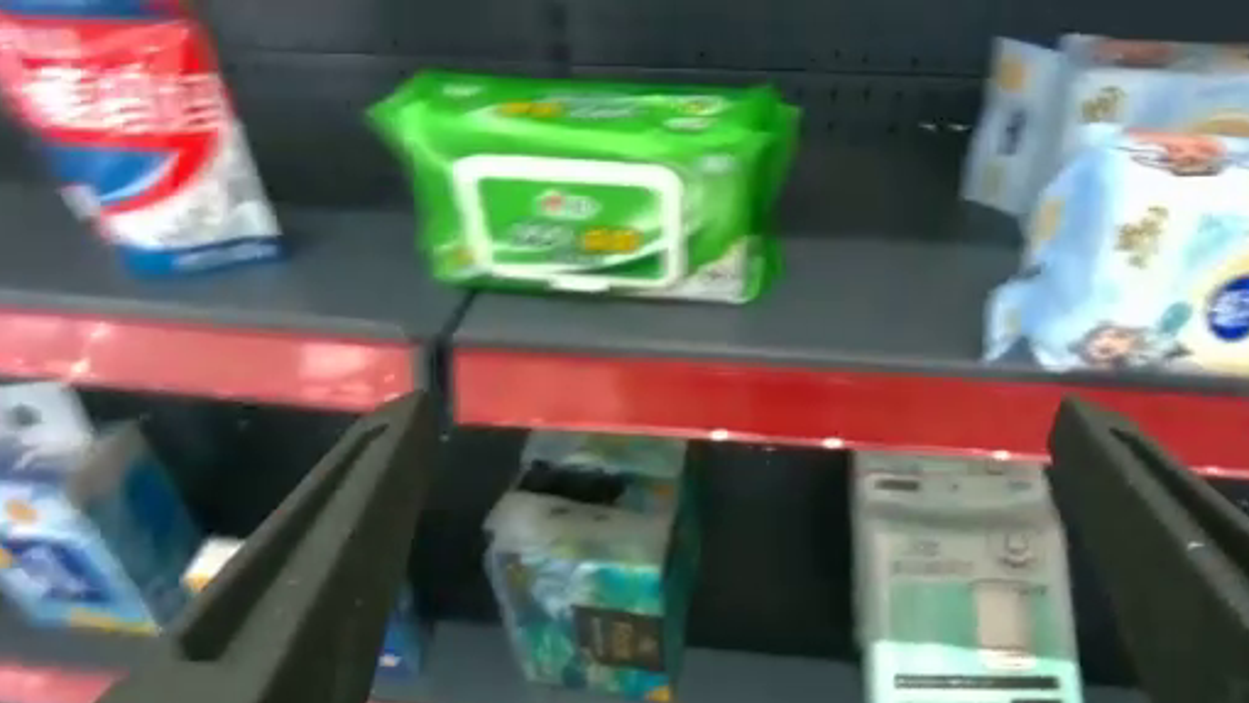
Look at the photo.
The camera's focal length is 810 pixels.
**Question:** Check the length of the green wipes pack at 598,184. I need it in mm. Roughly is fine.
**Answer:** 186

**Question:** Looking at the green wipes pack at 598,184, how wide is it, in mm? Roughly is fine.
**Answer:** 106

